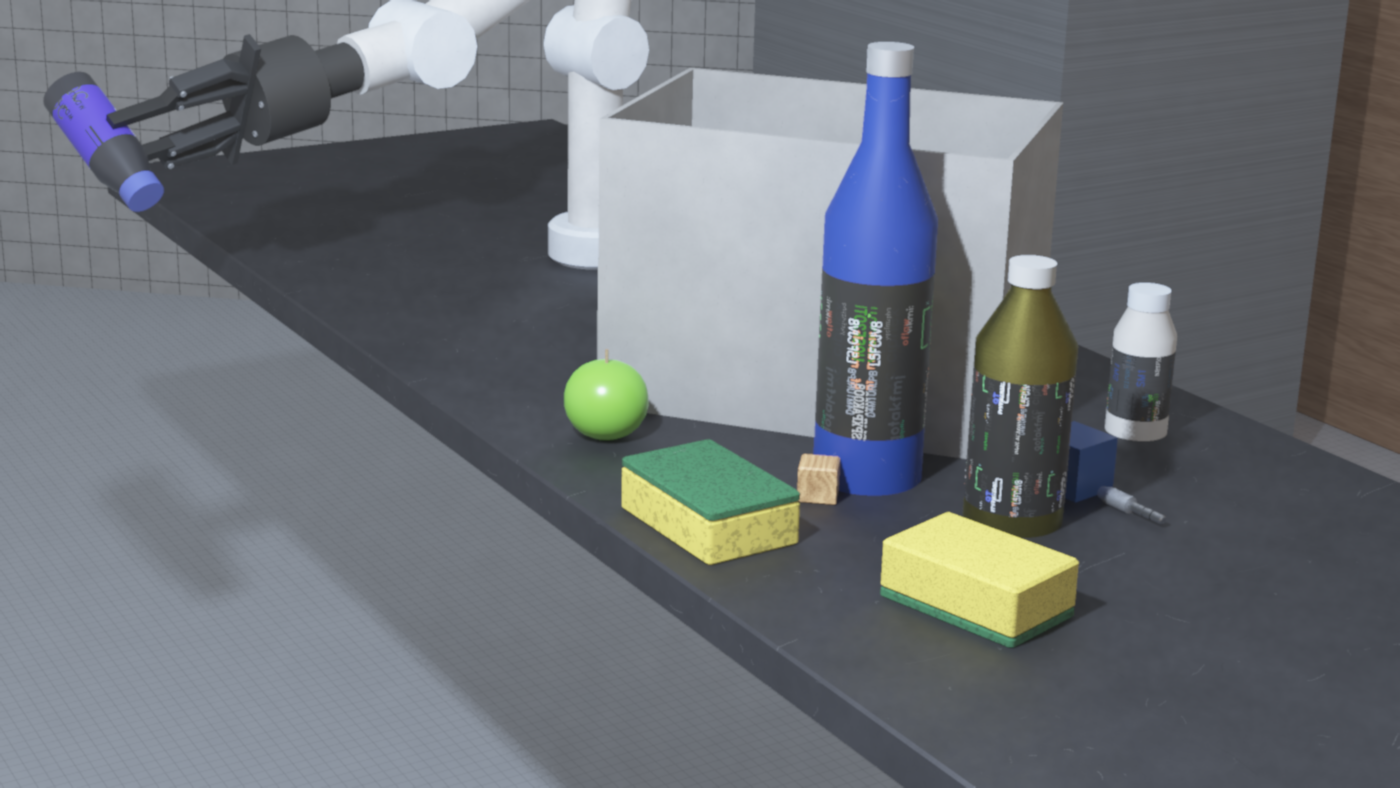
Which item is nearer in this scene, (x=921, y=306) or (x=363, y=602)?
(x=921, y=306)

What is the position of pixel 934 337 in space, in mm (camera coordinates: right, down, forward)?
(165, -40, 1513)

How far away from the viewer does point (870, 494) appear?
146.6 centimetres

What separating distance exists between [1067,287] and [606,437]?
1.573 m

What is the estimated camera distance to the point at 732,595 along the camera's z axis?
1312 mm

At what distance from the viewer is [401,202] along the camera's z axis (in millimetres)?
2149

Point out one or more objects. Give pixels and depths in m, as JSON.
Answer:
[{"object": "bottle", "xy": [102, 141], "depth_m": 1.620}]

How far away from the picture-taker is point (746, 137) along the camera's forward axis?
1.510 metres

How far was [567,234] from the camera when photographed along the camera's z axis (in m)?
1.941

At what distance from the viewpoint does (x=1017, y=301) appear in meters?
1.372

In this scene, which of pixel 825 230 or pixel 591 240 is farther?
pixel 591 240

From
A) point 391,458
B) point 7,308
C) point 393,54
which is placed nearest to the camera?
point 393,54

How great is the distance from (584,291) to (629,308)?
0.308 meters

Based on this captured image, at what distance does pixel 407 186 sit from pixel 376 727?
27.70 inches

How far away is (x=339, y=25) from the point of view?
3.874 meters

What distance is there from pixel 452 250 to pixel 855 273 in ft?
2.193

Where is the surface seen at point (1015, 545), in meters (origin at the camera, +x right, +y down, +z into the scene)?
(0.191, 0.092, 1.301)

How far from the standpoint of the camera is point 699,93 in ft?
5.643
